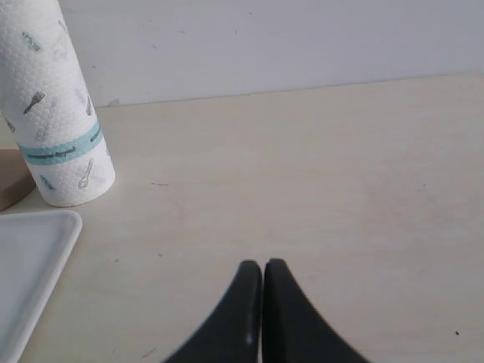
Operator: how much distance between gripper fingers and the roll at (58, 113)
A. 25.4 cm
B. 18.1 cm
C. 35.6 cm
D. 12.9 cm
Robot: C.
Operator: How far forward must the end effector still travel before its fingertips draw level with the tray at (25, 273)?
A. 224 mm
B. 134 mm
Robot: A.
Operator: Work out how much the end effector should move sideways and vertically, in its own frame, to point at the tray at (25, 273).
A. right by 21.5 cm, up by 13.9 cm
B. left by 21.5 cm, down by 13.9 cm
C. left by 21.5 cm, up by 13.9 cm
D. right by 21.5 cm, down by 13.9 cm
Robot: B.
